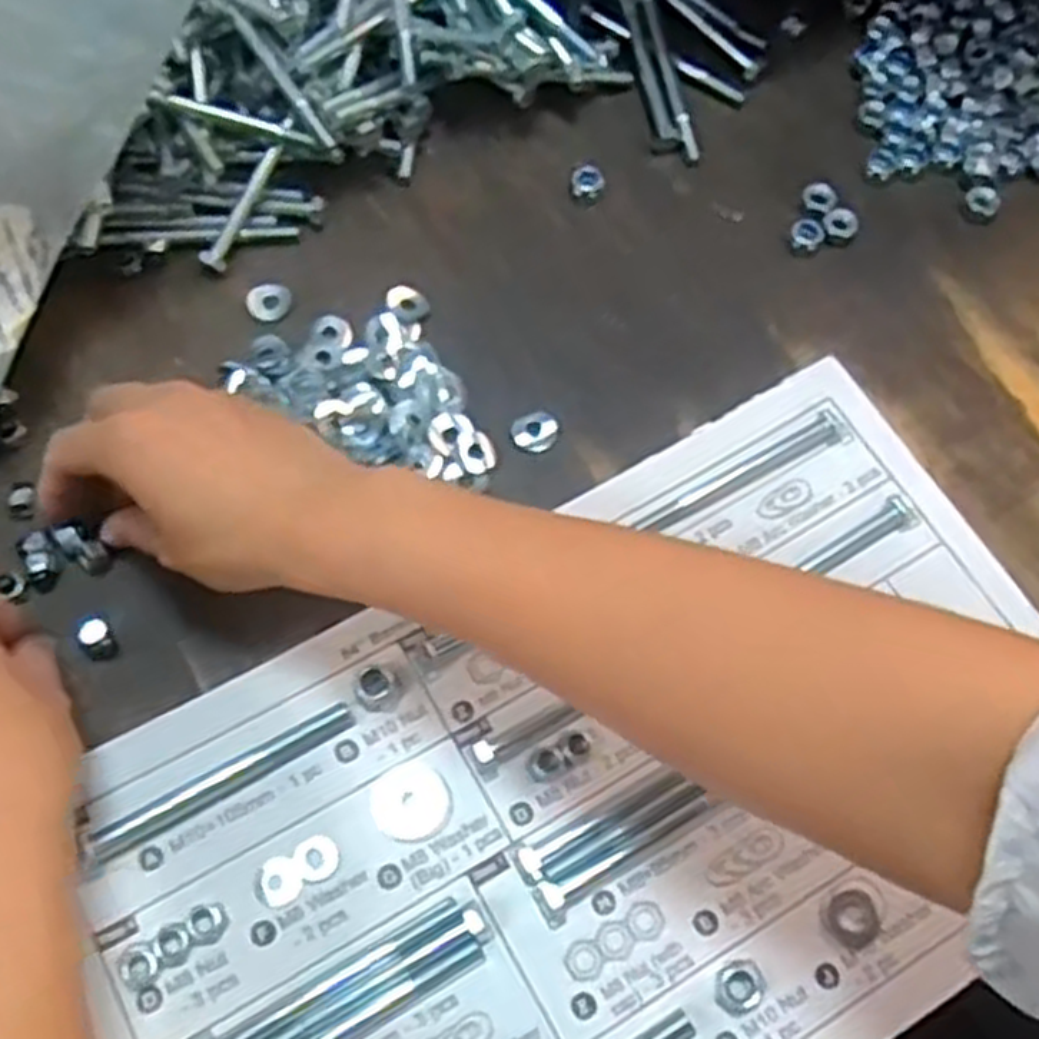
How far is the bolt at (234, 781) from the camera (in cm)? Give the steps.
Endpoints: (81, 857), (350, 712)
Real span ≈ 11.8 cm
Apparent span = √((350 - 81)² + (857 - 712)²) = 306 px
Focal length ≈ 1100 px
Distance from the camera = focal length × real span / apparent span = 1100 × 11.8 / 306 = 42.4 cm
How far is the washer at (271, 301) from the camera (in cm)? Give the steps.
Endpoints: (244, 302), (292, 302)
Real span ≈ 2.2 cm
Apparent span = 292 - 244 = 48 px
Distance from the camera = focal length × real span / apparent span = 1100 × 2.2 / 48 = 50.4 cm
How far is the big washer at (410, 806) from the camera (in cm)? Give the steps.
Endpoints: (414, 760), (414, 842)
Real span ≈ 3.2 cm
Apparent span = 842 - 760 = 82 px
Distance from the camera = focal length × real span / apparent span = 1100 × 3.2 / 82 = 42.9 cm
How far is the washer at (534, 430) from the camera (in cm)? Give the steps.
Endpoints: (509, 432), (560, 432)
Real span ≈ 2.3 cm
Apparent span = 560 - 509 = 51 px
Distance from the camera = focal length × real span / apparent span = 1100 × 2.3 / 51 = 49.6 cm
